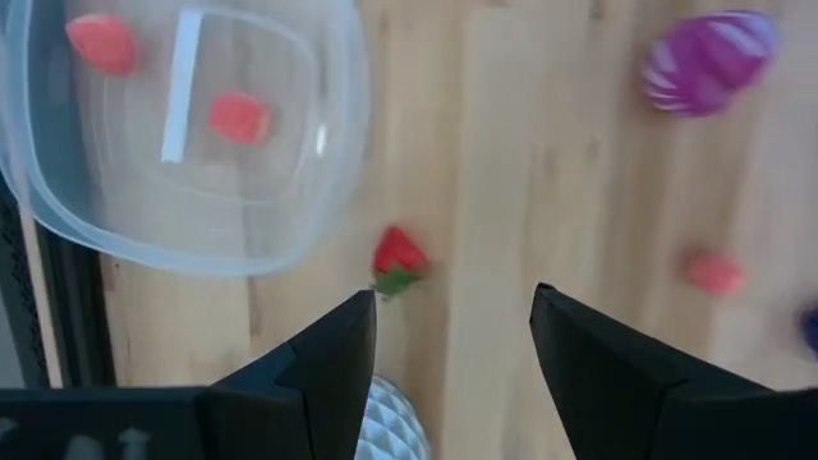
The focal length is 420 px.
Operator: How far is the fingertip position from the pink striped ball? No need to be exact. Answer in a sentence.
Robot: It measures 19 cm.
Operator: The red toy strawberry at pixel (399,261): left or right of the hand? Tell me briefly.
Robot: left
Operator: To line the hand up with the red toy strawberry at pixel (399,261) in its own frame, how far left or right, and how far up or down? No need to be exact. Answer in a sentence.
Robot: The gripper should go 2 cm to the left and 4 cm down.
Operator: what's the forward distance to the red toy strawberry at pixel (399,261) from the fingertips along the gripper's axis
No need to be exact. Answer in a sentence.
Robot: I'd say 12 cm.
